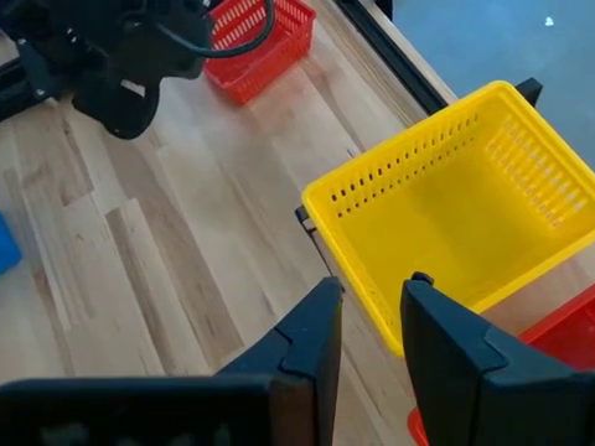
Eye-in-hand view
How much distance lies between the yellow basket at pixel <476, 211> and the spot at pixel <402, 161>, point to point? It comes to 7.1 cm.
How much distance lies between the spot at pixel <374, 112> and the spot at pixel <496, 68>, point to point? It comes to 121.5 cm.
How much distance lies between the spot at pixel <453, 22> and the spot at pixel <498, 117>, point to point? It comes to 153.3 cm.
